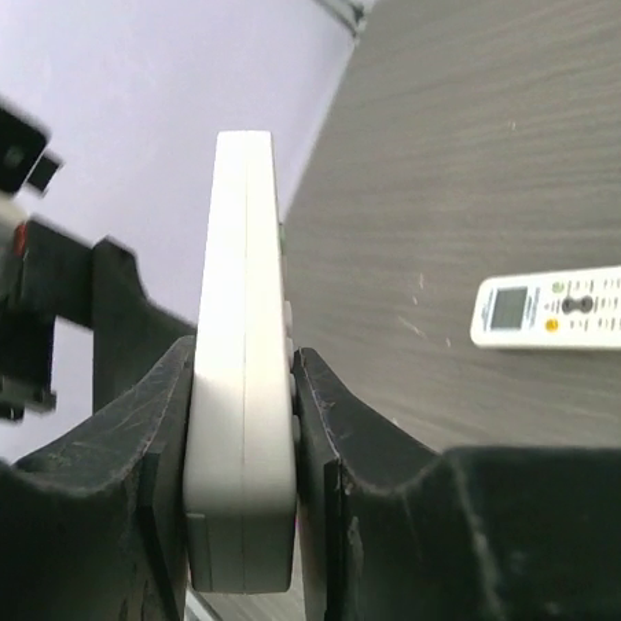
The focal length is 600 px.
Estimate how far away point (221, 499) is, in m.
0.095
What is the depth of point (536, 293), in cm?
37.6
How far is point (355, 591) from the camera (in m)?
0.064
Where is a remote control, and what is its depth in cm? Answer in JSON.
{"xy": [245, 264], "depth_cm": 14.5}
